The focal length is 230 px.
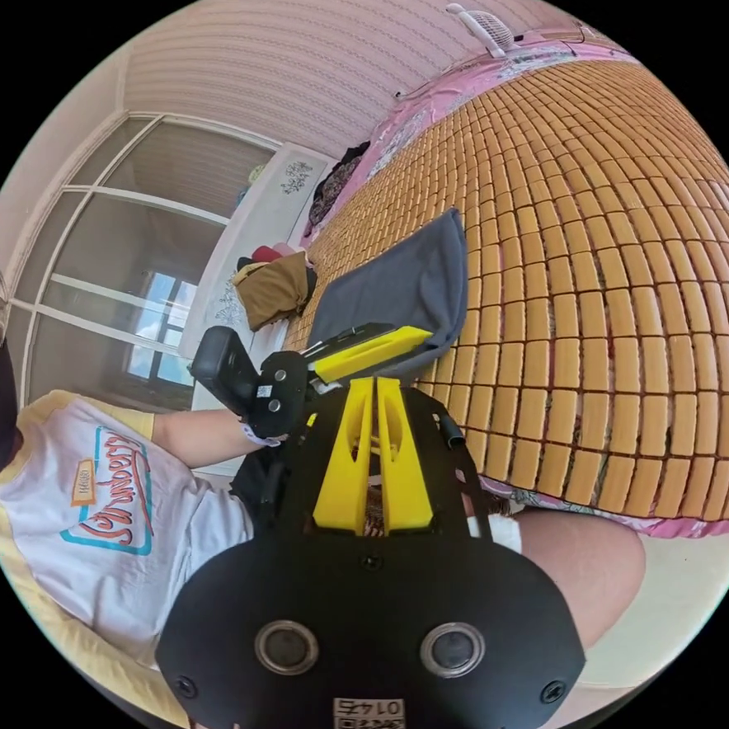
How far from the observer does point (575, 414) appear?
0.124m

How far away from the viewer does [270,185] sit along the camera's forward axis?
1.386 meters

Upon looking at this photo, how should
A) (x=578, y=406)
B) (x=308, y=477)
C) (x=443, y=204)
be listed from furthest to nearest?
(x=443, y=204) > (x=578, y=406) > (x=308, y=477)

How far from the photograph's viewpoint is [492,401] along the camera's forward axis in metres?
0.186

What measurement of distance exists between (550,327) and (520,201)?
0.169m

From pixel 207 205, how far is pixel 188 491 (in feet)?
7.068

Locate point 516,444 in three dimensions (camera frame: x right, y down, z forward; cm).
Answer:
(12.4, 6.3, 15.6)

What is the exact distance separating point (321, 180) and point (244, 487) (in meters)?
2.084

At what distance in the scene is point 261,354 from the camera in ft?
4.530

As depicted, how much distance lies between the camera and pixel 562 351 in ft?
0.467

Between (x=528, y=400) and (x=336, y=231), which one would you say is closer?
(x=528, y=400)

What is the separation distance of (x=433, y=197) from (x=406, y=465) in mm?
469

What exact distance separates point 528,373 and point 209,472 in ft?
6.290

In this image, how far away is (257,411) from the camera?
0.190 meters

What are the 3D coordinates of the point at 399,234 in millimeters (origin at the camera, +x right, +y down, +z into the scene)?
(69, -263, 425)

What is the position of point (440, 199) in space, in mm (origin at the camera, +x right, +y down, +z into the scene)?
(132, -297, 340)

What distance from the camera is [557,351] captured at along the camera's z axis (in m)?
0.146

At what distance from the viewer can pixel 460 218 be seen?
276mm

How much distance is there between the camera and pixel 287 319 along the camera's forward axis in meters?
1.008

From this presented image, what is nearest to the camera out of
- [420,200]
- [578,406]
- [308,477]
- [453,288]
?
[308,477]

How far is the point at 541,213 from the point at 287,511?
0.317 m

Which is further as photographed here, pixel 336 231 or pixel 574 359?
pixel 336 231

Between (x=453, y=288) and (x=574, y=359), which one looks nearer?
(x=574, y=359)
